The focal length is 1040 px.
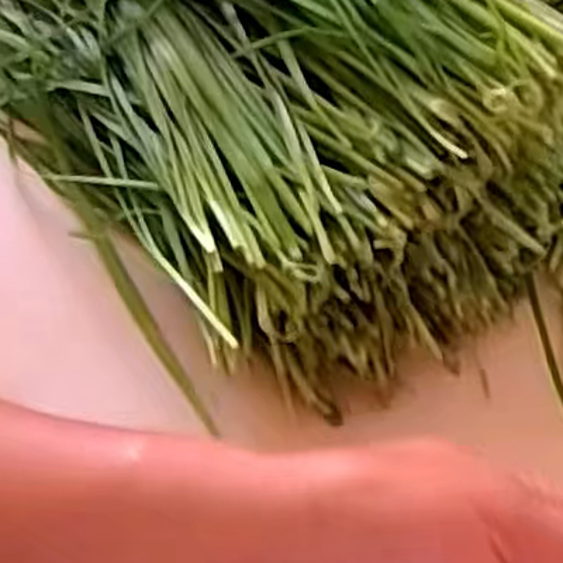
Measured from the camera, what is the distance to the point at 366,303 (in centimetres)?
38.0

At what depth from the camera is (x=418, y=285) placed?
395mm

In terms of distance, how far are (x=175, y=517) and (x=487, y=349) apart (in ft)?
0.55

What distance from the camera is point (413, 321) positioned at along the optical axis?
0.39 meters

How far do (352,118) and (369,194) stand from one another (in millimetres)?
33

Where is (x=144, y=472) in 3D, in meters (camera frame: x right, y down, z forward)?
(-0.041, 0.055, 0.315)

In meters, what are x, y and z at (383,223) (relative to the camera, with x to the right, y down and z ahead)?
(0.036, -0.021, 0.369)

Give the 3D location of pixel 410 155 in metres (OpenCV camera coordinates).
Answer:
(0.046, -0.046, 0.373)

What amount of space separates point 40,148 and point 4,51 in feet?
0.20

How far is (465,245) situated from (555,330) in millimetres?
59

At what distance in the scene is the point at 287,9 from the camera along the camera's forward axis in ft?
1.31

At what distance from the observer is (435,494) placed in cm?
30.2

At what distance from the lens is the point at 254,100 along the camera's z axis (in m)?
0.41

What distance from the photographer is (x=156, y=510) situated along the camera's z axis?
0.31 meters

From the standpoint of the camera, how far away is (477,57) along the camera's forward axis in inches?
14.21

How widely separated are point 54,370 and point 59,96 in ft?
0.42

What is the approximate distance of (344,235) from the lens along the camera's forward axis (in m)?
0.37

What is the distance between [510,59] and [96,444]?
7.45 inches
